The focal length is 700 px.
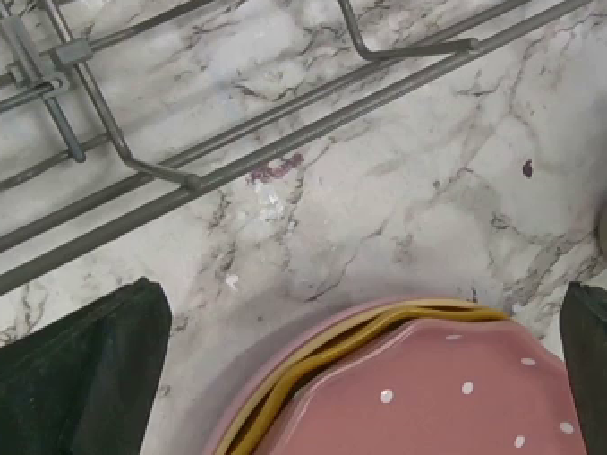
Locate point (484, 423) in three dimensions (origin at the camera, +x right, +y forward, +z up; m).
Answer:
(0.082, 0.313, -0.089)

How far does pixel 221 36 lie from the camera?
28.6 centimetres

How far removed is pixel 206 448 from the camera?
28.1cm

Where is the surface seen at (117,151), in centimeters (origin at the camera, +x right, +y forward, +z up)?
(-6.9, 27.5, 2.9)

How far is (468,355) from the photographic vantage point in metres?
0.301

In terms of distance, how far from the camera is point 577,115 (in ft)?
1.241

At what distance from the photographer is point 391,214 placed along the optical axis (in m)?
0.333

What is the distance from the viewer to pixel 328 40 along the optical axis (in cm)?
30.7

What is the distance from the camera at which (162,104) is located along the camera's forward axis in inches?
11.05

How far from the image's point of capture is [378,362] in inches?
11.03

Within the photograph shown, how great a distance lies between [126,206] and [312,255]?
3.29 inches

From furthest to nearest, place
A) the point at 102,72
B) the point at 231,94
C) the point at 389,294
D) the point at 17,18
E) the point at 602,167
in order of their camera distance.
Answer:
the point at 602,167
the point at 389,294
the point at 231,94
the point at 102,72
the point at 17,18

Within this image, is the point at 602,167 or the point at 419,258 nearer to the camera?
the point at 419,258

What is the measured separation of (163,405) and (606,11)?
311mm

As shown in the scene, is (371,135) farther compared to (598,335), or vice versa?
(371,135)

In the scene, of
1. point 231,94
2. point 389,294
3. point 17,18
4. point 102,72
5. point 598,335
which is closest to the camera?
point 598,335

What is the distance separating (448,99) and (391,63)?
0.040 metres

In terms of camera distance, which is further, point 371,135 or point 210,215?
point 371,135

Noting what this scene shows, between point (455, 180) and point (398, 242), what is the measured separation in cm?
4.5

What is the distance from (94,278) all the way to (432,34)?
0.612 ft

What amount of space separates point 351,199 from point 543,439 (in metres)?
0.149

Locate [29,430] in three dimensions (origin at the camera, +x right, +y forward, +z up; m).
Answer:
(-0.037, 0.102, -0.028)

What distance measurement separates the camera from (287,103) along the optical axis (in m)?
0.302
